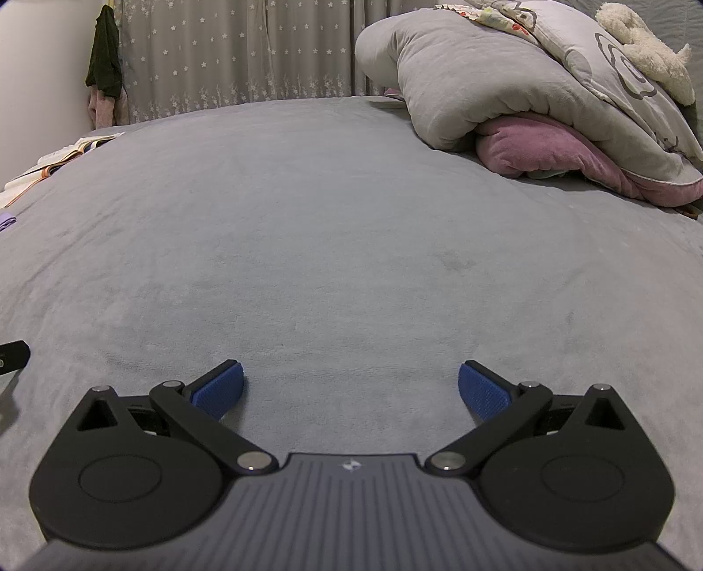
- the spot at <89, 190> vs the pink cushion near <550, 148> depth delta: 6.8 cm.
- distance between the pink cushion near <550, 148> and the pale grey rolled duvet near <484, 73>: 14.2 cm.
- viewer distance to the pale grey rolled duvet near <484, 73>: 36.6 cm.
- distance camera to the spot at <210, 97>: 195.2 cm.
